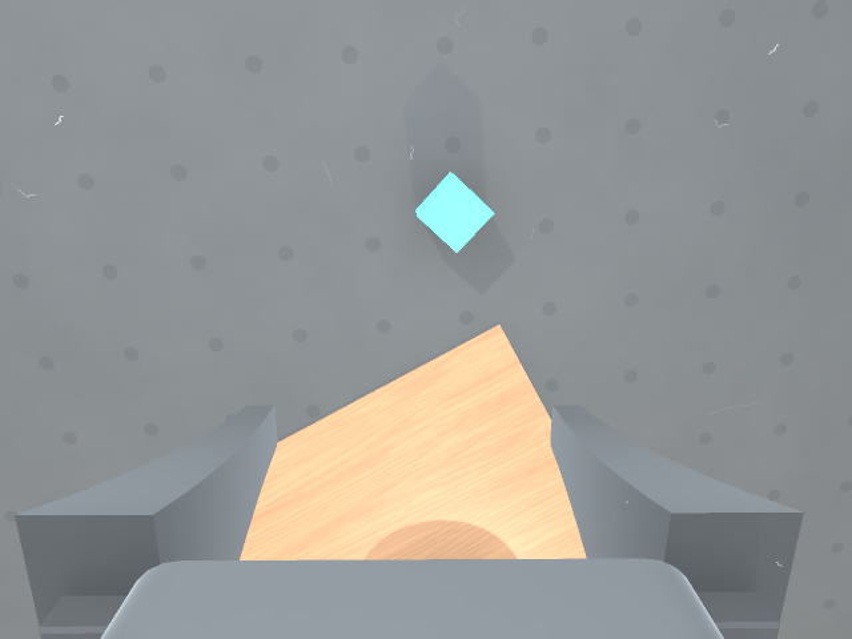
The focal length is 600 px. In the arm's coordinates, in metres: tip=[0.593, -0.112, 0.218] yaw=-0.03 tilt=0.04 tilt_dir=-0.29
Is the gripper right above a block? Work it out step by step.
Block: pixel (453, 212)
Spot straight below the gripper: (401, 250)
Gap right in the picture ≈ 0.026 m
Gap up in the picture ≈ 0.025 m
Picture right, in the arm's axes = (cos(yaw), sin(yaw)) = (cos(-0.03), sin(-0.03)) = (1.000, -0.030)
Picture up, in the arm's axes = (-sin(yaw), cos(yaw)) = (0.030, 1.000)
Move = gap right * picture right + gap up * picture up = 0.026 * (1.000, -0.030) + 0.025 * (0.030, 1.000) = (0.027, 0.024) m
Goal = tip + move = (0.593, -0.112) + (0.027, 0.024) = (0.620, -0.088) m
Distance to move = sqrt(0.027^2 + 0.024^2) = 0.036 m
Lined up (within 0.02 m)? 0.036 >= 0.02, so no
